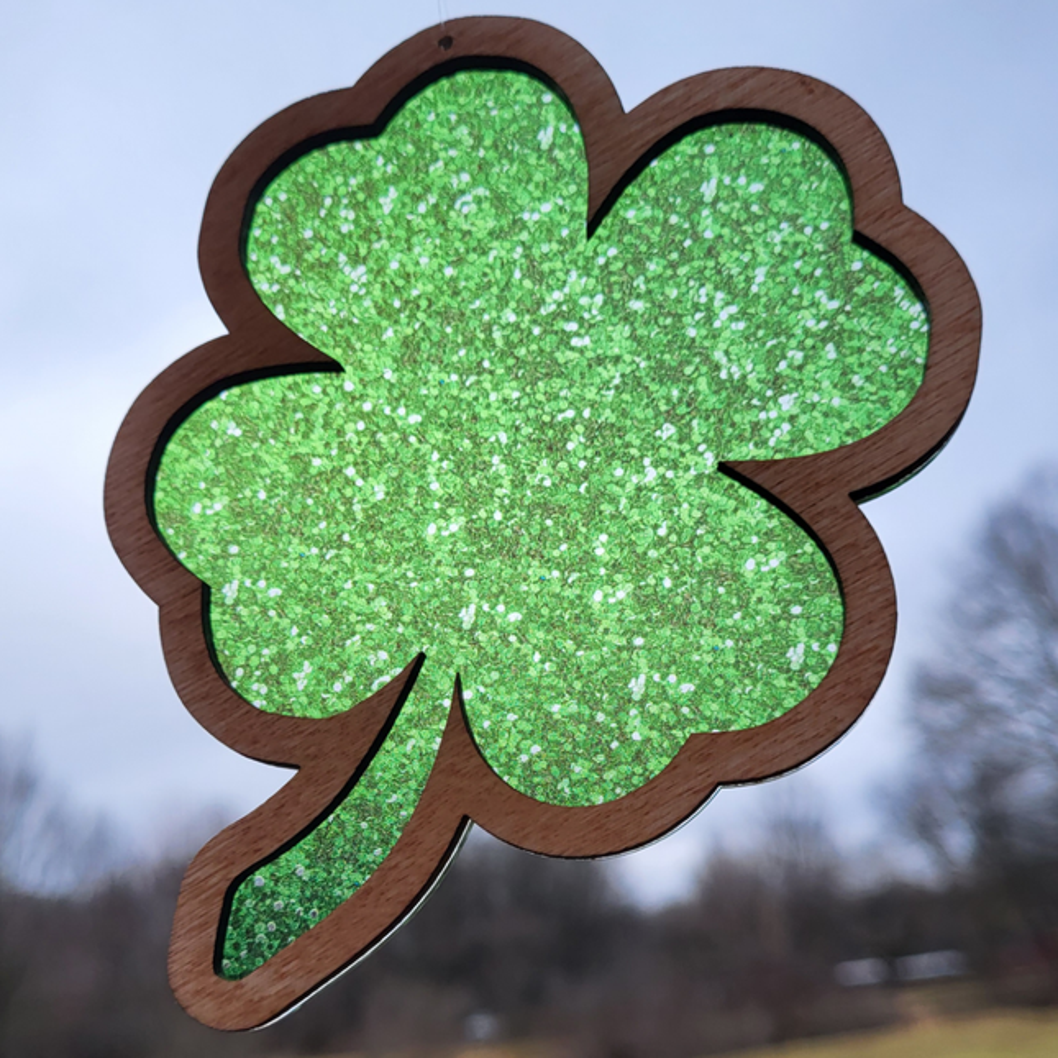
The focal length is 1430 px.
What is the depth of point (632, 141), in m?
0.162
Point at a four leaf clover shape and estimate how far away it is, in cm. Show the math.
Position in the image: (524, 460)
Edge pixels: (215, 965), (760, 118)
Size in the image = √((760 - 215)² + (965 - 118)²) = 1007 px
Physical size ≈ 11.2 cm
Distance from the camera = focal length · physical size / size in the image = 1430 · 11.2 / 1007 = 15.9 cm
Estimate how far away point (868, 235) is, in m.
0.156
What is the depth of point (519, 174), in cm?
16.6
